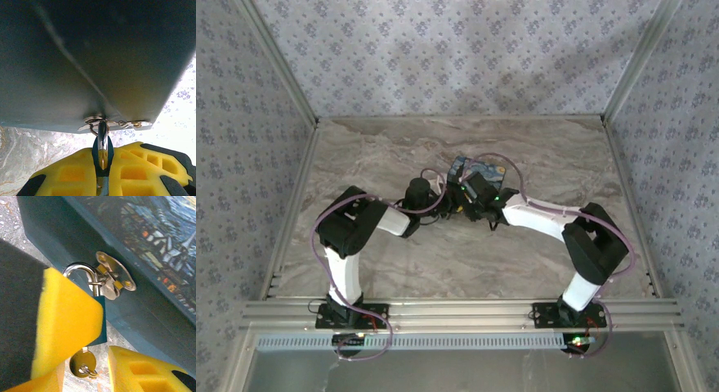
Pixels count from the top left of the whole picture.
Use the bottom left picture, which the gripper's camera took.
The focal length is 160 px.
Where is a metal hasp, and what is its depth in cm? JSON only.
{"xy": [112, 280], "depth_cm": 8.7}
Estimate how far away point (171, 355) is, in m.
0.105
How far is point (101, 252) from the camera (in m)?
0.082
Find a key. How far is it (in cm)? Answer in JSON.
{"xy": [83, 362], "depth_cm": 7.9}
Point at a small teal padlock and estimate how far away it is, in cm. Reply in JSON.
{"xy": [103, 334], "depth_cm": 8.0}
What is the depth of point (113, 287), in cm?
9.0
